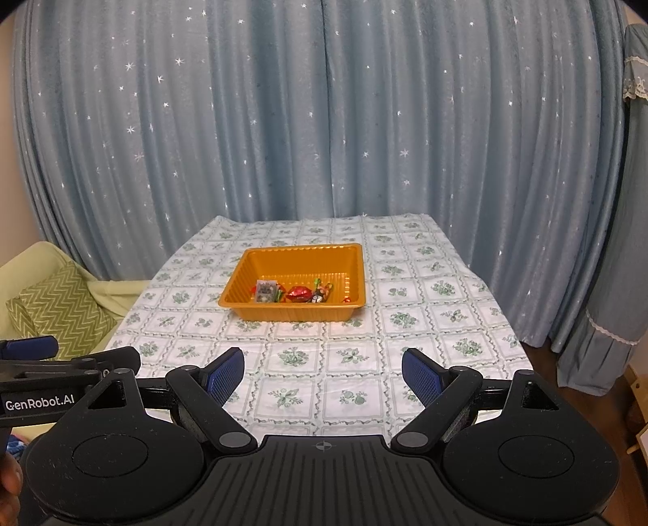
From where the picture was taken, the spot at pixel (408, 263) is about 72.6 centimetres away.
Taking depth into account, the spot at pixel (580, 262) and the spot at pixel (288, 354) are 139.7 centimetres apart.
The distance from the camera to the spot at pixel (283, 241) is 89.6 centimetres.
